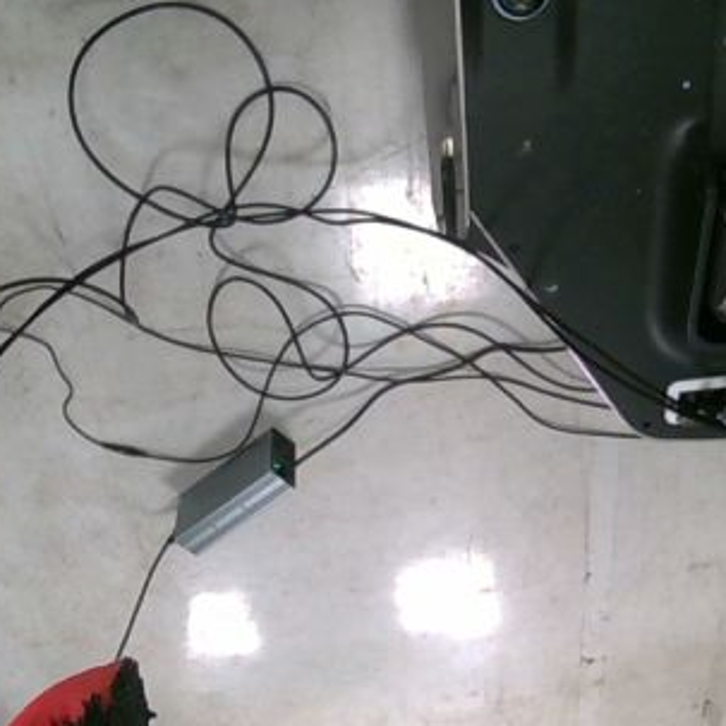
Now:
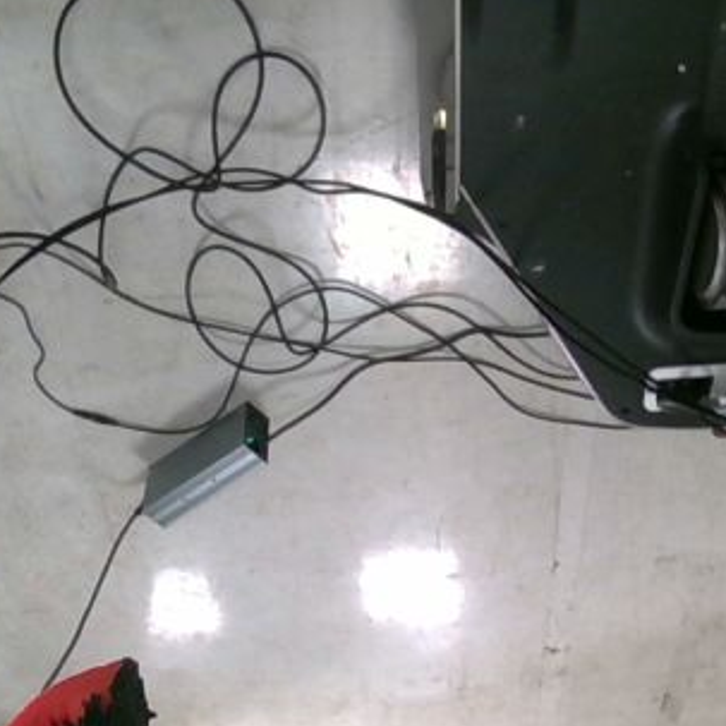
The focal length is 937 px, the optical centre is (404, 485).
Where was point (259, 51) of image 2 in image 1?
[269, 86]
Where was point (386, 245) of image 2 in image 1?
[404, 268]
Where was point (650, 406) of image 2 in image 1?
[670, 419]
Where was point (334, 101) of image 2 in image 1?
[344, 131]
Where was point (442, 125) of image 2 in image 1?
[449, 153]
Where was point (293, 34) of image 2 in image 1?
[301, 68]
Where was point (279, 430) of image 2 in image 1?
[305, 454]
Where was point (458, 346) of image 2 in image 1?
[480, 364]
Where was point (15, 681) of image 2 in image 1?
hidden
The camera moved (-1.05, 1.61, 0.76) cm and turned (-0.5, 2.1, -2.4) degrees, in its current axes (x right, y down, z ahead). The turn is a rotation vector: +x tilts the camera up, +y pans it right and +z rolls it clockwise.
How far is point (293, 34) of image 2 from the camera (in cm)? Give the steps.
In image 1: (301, 68)
Lens distortion: small
Without the rotation = (301, 68) rotated by (0.5, -2.1, 2.4) degrees = (284, 52)
Shift in y = 52 − 34 = 18 px
Pixels from centre = 52 − 485 = -433 px
Depth = (focal length × move down − pixels from centre × move ahead) / shift = (937 × 1.61 − (-433) × 0.76) / 18 = (1508.57 − (-329.08)) / 18 = 1837.65 / 18 = 102.1 cm
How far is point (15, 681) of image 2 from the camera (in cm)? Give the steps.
In image 1: hidden, so can't triangulate
Depth by eye ≈ 183.9 cm
